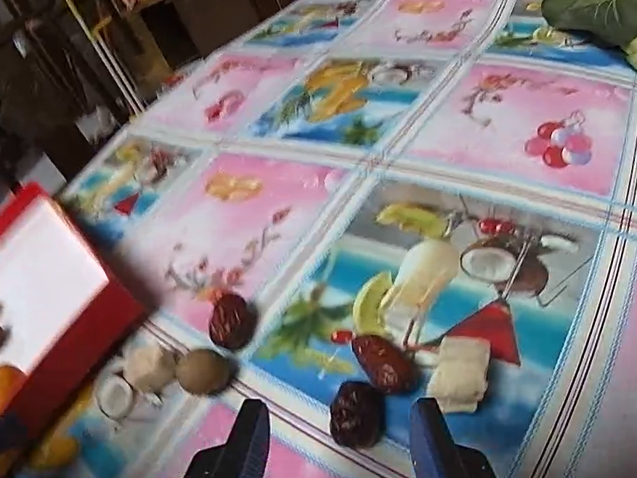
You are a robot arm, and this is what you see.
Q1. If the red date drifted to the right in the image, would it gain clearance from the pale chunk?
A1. no

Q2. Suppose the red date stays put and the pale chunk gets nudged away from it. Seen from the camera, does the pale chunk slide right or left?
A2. right

